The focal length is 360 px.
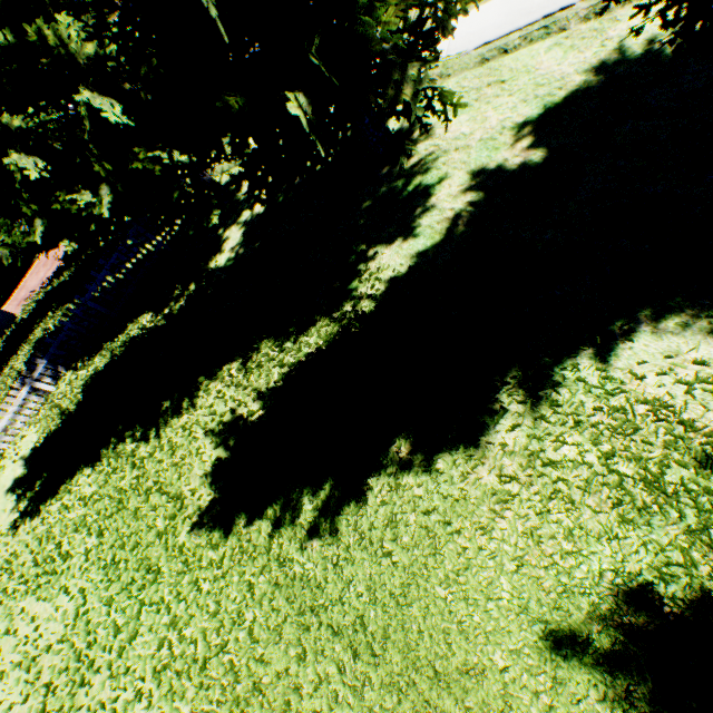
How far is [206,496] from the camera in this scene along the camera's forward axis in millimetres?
5129

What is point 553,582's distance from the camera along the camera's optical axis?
2.65 meters

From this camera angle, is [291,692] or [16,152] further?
[16,152]

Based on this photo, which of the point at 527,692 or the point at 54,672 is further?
the point at 54,672

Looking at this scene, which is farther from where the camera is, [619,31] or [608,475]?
[619,31]

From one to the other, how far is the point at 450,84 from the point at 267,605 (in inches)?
334

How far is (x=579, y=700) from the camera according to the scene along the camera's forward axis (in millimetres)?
2365

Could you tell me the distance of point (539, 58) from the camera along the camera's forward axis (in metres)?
5.46

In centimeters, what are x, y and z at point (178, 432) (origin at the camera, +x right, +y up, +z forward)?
(-311, -134, 625)

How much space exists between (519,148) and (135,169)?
7978 mm

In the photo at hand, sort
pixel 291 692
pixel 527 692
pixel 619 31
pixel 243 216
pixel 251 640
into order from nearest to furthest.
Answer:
pixel 527 692 → pixel 291 692 → pixel 251 640 → pixel 619 31 → pixel 243 216

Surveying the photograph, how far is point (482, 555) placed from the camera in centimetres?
304

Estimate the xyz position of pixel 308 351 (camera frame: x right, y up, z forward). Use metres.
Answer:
(-0.76, 0.08, 5.59)

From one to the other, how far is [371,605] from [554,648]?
4.88 ft

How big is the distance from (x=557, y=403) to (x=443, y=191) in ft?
12.8

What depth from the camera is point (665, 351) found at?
315cm

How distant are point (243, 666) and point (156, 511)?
2.86 m

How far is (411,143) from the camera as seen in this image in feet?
21.3

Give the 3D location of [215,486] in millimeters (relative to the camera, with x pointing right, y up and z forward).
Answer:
(-2031, -1870, 5137)

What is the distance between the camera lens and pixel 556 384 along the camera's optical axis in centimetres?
335

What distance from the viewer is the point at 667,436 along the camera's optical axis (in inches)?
110

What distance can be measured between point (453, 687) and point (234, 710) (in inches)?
87.6

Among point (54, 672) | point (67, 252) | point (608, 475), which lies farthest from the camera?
point (67, 252)
